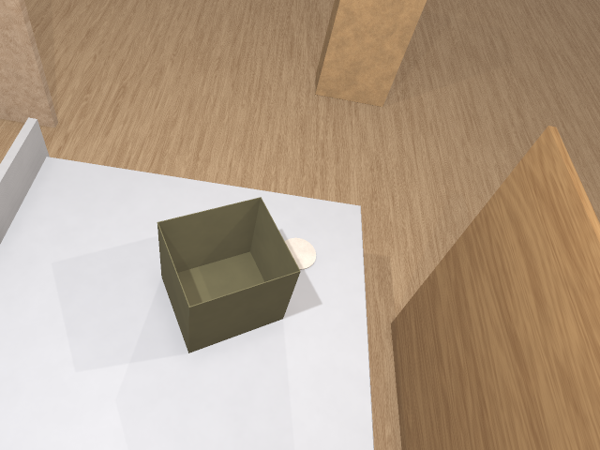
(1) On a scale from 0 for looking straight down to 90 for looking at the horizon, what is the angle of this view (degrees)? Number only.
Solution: 39
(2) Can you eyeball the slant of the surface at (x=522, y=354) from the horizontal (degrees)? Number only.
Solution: 90
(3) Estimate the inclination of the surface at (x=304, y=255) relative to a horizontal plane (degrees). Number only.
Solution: 0
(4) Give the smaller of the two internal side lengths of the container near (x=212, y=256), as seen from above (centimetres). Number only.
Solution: 18.9
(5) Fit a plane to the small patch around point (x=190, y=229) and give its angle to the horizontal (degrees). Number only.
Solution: 90
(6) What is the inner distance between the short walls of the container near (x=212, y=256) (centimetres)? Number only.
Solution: 21.4
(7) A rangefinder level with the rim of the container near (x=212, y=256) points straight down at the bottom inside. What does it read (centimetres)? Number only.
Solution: 20.6
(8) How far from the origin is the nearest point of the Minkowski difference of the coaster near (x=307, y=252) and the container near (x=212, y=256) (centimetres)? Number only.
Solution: 6.3
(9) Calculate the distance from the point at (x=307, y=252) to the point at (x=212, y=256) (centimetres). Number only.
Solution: 23.8
